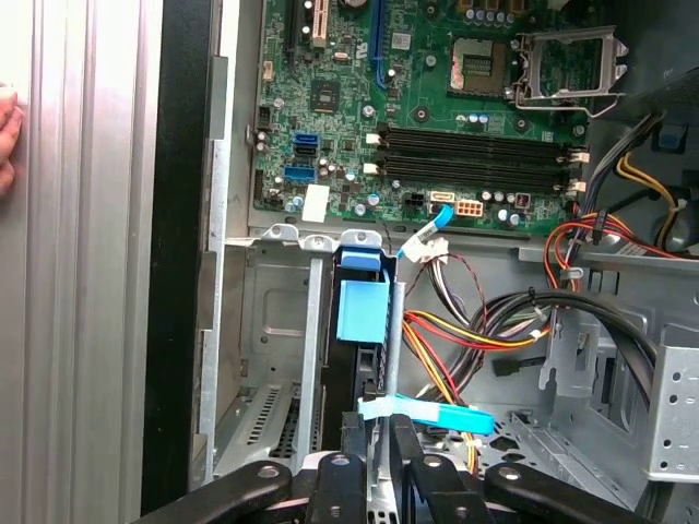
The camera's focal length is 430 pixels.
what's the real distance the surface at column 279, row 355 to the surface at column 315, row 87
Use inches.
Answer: 8.1 in
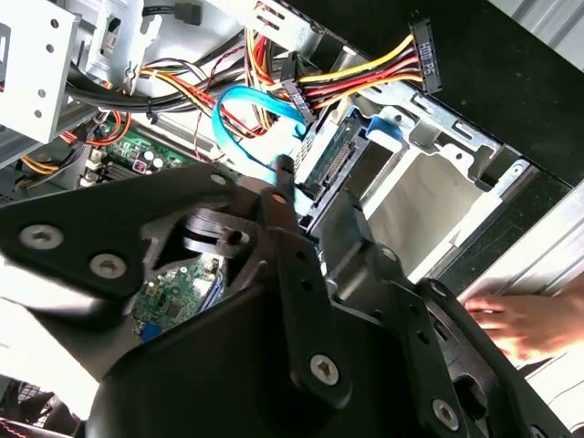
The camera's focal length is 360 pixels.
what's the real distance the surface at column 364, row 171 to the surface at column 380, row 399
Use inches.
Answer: 4.9 in
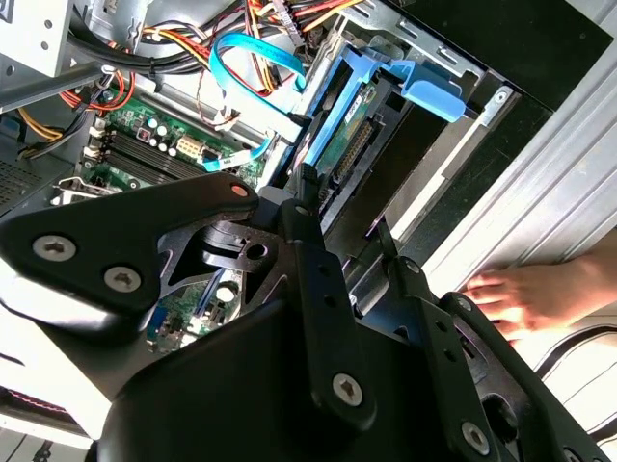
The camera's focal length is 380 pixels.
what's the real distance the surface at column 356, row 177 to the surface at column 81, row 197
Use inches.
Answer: 12.1 in
